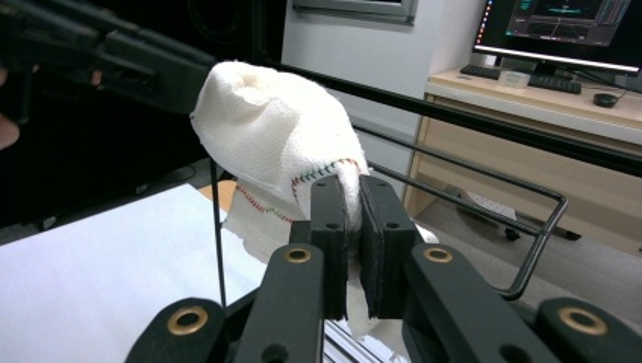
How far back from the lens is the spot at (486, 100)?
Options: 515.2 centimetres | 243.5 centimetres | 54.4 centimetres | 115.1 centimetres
115.1 centimetres
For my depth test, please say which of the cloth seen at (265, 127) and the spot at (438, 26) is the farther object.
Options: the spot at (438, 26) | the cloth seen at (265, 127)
the spot at (438, 26)
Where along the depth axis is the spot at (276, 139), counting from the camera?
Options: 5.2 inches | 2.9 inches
5.2 inches
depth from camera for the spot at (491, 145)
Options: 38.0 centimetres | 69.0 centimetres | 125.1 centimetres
125.1 centimetres
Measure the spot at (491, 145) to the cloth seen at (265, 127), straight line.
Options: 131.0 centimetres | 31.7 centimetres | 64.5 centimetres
131.0 centimetres
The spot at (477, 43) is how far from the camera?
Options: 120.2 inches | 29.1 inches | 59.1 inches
59.1 inches
